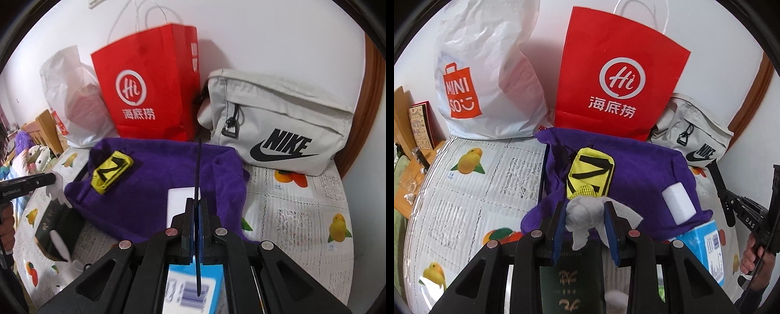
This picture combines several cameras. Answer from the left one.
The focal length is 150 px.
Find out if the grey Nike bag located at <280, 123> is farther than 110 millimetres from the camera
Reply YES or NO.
YES
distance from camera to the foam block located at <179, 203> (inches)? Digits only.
8.4
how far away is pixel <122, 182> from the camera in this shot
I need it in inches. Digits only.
11.2
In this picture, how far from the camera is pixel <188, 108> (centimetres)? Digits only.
30.0
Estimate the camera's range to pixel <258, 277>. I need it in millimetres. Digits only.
54
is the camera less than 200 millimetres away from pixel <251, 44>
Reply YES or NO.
NO
